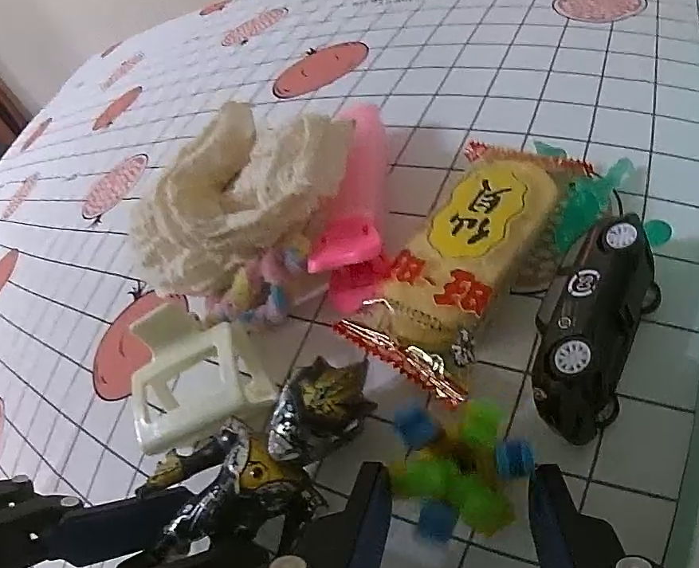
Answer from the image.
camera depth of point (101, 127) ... 39 cm
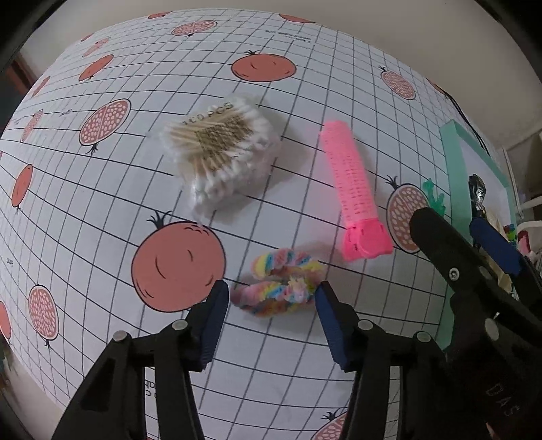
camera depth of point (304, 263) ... 13 cm
